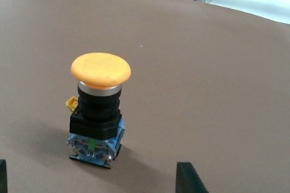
[INFO] the button located at 99,107 forward separation from fingertips along the gripper's axis (cm): 2.2
[INFO] the button located at 99,107 L-R distance from jaws (cm): right 0.4
[INFO] the button located at 99,107 up/down from approach axis (gripper frame) (cm): up 3.6
